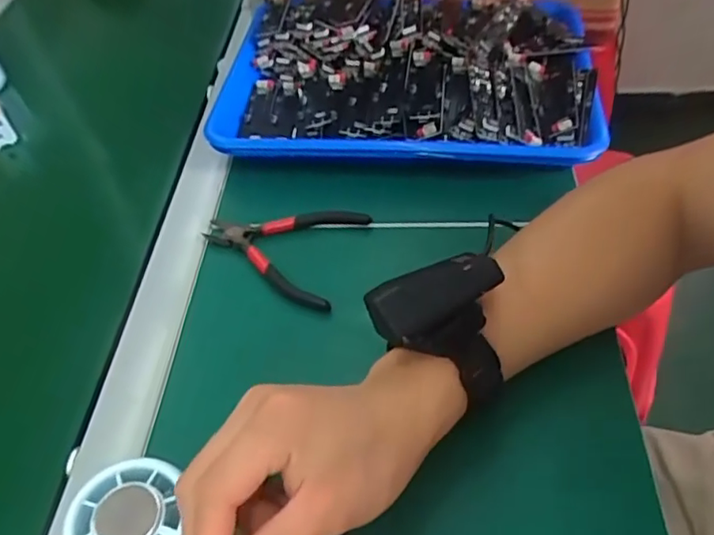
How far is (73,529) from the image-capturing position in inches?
10.49

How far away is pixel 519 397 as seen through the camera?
0.343m

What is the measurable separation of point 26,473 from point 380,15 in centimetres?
67.6

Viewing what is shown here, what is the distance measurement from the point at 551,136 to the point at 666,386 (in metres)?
0.740

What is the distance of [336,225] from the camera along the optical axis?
0.464 meters

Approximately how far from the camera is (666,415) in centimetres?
103.5

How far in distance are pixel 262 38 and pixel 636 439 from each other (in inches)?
18.96

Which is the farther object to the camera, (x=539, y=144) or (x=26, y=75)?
(x=26, y=75)

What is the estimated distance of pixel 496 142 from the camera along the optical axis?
0.467 metres

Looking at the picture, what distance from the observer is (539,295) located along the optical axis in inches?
13.07

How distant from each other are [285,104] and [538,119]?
0.229 meters

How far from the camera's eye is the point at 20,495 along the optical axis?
71.6 cm

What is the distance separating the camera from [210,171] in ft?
1.698

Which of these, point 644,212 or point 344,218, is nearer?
point 644,212

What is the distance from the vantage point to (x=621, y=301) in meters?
0.354

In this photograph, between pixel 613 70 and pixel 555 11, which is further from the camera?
pixel 613 70

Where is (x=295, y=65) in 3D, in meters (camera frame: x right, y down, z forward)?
(-0.059, -0.197, 0.578)

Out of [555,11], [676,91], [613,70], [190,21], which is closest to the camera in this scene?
[555,11]

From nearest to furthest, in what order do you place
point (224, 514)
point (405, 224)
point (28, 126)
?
point (224, 514)
point (405, 224)
point (28, 126)

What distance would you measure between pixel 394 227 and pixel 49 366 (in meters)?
0.536

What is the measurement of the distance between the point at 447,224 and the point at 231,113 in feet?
0.724

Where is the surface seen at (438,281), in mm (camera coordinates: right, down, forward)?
(42, 7, 297)

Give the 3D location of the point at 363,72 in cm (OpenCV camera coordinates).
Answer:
(0.7, -18.4, 55.6)
